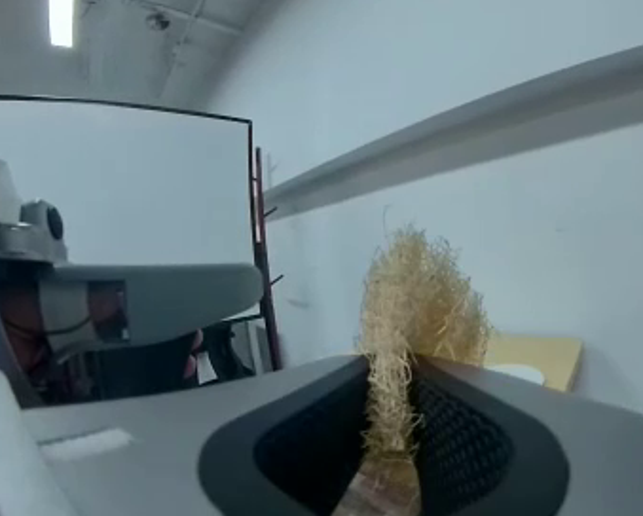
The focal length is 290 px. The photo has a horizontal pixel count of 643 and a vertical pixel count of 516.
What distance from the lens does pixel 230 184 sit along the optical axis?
1198mm

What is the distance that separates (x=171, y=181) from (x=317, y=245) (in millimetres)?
772

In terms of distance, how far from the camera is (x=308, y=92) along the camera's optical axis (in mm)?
1267

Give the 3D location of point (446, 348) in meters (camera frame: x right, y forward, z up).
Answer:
(0.049, 0.107, -0.038)

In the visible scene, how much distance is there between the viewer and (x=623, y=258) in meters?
0.488

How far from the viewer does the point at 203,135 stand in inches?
44.62

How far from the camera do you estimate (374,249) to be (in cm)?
122.5

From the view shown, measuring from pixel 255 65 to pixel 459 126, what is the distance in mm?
1599

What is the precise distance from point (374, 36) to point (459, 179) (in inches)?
26.09

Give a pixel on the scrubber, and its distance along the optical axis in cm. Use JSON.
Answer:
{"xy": [422, 296], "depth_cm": 10.4}

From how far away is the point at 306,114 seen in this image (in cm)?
129.2

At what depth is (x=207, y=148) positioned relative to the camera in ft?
3.761

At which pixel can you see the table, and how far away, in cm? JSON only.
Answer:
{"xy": [552, 357], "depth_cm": 56.1}

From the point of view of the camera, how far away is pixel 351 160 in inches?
46.51

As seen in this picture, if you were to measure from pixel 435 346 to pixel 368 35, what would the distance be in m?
1.238

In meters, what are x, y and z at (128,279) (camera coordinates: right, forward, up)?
(-0.078, 0.111, -0.010)

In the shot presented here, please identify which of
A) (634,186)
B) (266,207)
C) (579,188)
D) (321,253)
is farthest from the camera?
(266,207)

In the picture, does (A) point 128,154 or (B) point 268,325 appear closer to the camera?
(A) point 128,154

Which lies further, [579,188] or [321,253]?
[321,253]
